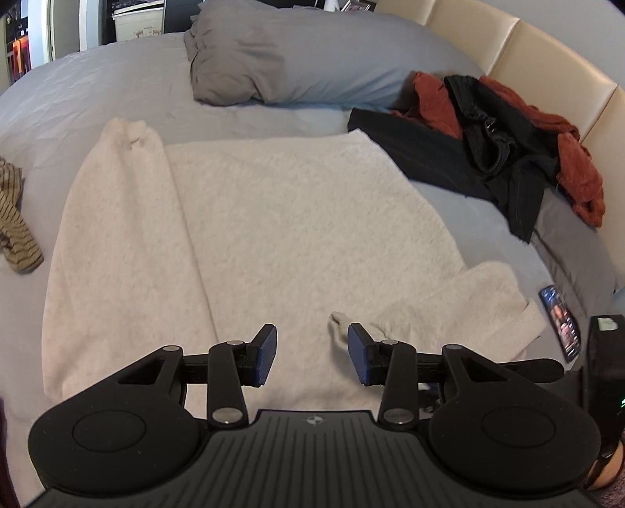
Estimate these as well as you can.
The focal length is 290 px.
(1) Depth to pixel (x=519, y=150), please. I need it in meters. A rough figure will do. Reply in plain English.
Solution: The depth is 0.56 m.
(2) For my depth test, please say which of pixel (x=490, y=195) and pixel (x=101, y=284) is the farther object. Reply in plain English.
Solution: Pixel (x=490, y=195) is deeper.
(3) Camera distance of pixel (x=84, y=237), in meters? A rough figure will do. Reply in plain English.
Solution: The camera is 0.25 m from pixel (x=84, y=237).
(4) Pixel (x=421, y=272) closer than 0.18 m to the lens?
Solution: no
(5) what depth is pixel (x=227, y=394) at
I need it in meters. A rough figure will do. Reply in plain English.
Solution: The depth is 0.07 m.
(6) distance from camera to pixel (x=120, y=153), in meters? A rough figure will do. Reply in plain English.
Solution: About 0.32 m from the camera.
